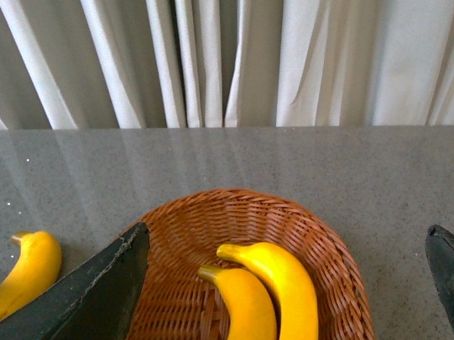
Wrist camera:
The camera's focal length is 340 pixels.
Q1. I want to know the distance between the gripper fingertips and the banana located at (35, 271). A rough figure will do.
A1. about 14 inches

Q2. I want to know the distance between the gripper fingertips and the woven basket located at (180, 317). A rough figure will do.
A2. about 10 inches

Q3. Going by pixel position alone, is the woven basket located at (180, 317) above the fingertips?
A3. no

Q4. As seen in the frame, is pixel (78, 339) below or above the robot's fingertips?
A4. below

